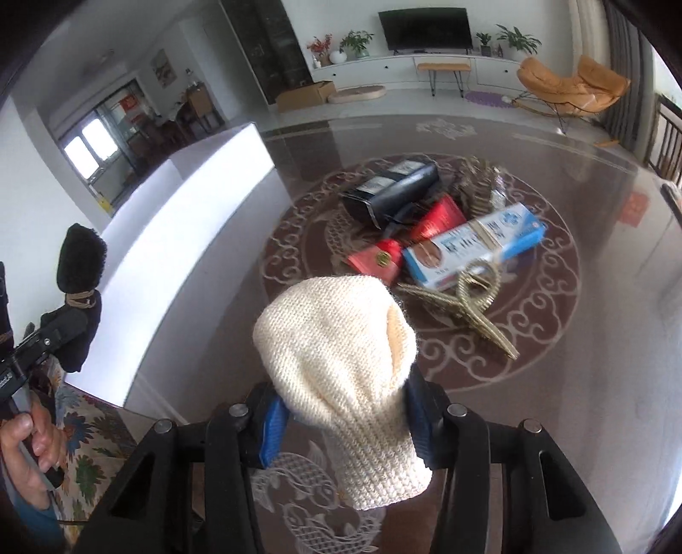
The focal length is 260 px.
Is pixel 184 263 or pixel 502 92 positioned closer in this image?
pixel 184 263

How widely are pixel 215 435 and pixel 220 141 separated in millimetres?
497

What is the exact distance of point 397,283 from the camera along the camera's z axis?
0.782ft

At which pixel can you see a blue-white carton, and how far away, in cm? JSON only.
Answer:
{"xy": [473, 249], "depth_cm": 20.7}

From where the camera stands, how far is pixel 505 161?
30.2 centimetres

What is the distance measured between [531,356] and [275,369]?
0.626 feet

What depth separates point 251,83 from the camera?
327.7cm

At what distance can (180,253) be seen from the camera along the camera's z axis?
31.6 centimetres

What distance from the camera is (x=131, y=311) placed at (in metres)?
0.256

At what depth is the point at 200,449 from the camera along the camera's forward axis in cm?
6.2

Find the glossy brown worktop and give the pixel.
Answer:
(597, 341)

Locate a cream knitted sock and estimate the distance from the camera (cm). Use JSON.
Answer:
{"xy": [341, 362], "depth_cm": 9.4}

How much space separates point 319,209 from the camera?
1.086 feet

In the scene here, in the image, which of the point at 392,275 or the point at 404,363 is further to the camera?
the point at 392,275

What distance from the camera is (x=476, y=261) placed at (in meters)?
0.190

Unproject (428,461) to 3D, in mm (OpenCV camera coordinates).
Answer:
(25, 51, 65)

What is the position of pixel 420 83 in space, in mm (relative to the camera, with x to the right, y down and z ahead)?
(744, -2079, 1912)

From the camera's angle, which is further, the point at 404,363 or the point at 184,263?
the point at 184,263

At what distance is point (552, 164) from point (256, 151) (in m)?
0.501

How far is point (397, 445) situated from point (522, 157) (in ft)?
1.410
